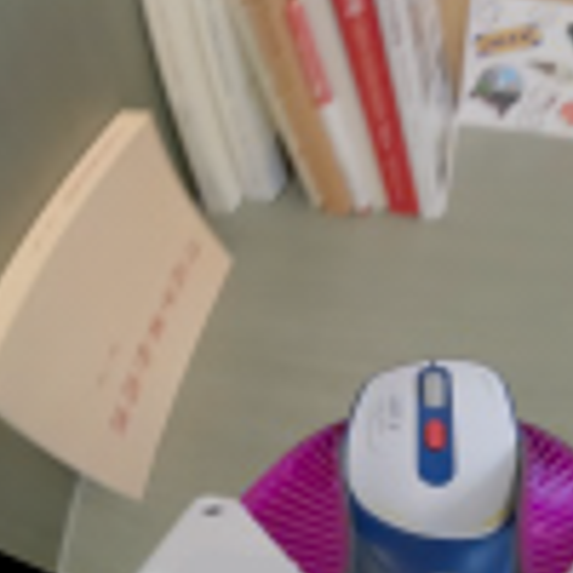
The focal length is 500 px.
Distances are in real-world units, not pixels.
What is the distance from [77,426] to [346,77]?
0.298m

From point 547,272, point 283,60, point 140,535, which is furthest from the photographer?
point 547,272

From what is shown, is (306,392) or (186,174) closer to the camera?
(306,392)

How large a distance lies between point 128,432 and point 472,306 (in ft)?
0.871

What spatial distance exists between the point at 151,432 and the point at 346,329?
0.162 m

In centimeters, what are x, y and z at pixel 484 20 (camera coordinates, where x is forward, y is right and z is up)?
(41.7, 18.4, 26.4)

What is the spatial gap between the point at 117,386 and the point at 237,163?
22.4cm

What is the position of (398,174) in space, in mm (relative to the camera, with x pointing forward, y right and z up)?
(393, 89, 91)

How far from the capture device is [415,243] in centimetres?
40.8

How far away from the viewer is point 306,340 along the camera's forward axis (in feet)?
1.207

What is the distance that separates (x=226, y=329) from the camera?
38.5cm

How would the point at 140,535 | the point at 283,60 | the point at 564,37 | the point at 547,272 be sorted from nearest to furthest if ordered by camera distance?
the point at 140,535
the point at 283,60
the point at 547,272
the point at 564,37

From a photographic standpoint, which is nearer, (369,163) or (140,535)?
(140,535)

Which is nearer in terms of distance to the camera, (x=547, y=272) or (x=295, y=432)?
(x=295, y=432)

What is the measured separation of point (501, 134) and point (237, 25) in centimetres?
31.1

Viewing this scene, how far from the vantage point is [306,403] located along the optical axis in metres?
0.338

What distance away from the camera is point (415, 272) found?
1.277 ft

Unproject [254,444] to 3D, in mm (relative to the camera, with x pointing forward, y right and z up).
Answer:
(326, -25, -105)

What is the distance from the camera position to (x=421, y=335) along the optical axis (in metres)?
0.354

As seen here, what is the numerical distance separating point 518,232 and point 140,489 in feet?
1.203

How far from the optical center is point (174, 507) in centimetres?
30.6

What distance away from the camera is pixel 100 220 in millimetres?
293

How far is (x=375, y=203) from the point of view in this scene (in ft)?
1.400
